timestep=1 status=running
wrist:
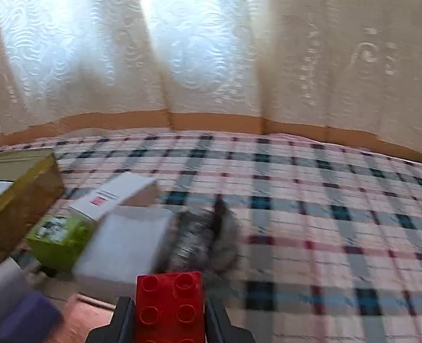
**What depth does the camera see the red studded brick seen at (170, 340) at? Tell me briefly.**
Around 9.3cm.

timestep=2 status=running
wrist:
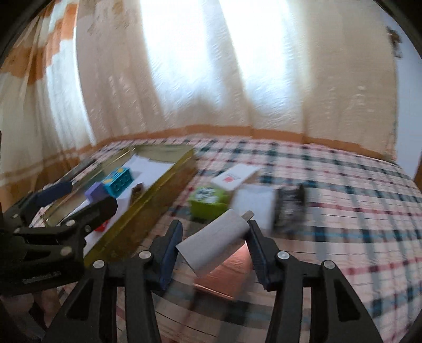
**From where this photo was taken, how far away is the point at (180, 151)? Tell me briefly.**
About 33.0cm from the camera.

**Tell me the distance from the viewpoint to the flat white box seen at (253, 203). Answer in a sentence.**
It's roughly 20.1cm from the lens.

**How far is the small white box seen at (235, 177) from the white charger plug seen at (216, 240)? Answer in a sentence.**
I get 16.4cm.

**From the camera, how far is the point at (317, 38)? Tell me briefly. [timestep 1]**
About 34.8cm.

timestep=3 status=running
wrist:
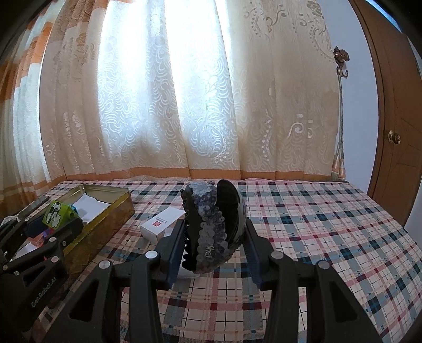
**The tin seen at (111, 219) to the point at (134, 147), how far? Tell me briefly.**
Roughly 30.3cm.

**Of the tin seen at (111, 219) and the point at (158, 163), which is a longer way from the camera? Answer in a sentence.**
It would be the point at (158, 163).

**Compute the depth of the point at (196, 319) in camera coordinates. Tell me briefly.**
Depth: 12.3cm.

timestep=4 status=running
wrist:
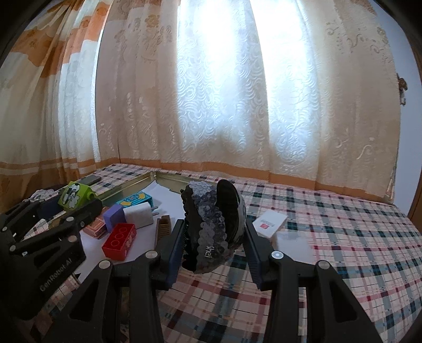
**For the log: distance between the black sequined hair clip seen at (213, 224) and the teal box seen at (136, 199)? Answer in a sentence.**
My estimate is 22.9cm.

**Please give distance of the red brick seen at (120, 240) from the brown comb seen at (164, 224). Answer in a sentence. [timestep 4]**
I'd say 7.7cm.

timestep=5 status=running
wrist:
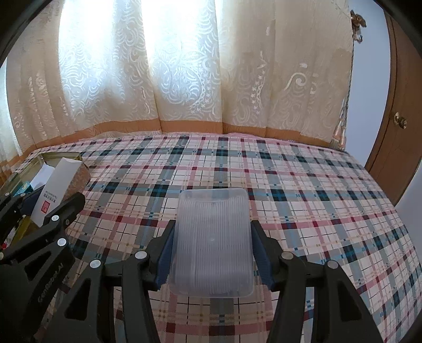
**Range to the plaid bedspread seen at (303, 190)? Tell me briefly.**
22.7cm.

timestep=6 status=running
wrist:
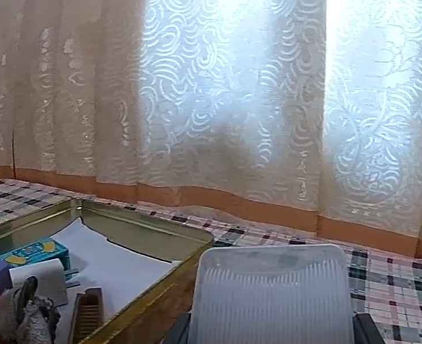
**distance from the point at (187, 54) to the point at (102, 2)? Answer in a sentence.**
My estimate is 17.8cm.

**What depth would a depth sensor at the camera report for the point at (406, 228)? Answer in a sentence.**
The point at (406, 228) sits about 41.7cm away.

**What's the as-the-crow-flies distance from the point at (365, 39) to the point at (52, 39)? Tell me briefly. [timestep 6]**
50.6cm

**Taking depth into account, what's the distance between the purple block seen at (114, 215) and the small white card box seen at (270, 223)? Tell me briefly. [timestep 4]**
approx 24.9cm

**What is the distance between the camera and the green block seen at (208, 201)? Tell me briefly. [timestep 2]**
Maybe 20.2cm.

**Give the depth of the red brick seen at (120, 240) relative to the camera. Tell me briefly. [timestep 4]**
18.9cm, roughly.

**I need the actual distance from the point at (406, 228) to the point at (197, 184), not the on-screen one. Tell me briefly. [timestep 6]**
Somewhere around 31.5cm.

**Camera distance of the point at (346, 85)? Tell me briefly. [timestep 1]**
Around 37.3cm.

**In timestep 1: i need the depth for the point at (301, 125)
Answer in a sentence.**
That's 42.0cm.

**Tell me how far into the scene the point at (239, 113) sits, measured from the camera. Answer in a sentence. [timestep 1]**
That's 42.5cm.

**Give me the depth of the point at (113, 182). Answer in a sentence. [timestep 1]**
Its depth is about 25.7cm.

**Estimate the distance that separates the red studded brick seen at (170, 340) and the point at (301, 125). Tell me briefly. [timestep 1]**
Best guess: 39.0cm.

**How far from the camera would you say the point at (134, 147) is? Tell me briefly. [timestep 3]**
47.2cm or so.

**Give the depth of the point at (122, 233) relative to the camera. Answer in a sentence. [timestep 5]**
The camera is 15.7cm from the point at (122, 233).

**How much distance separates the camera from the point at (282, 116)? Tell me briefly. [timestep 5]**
Estimated at 32.6cm.

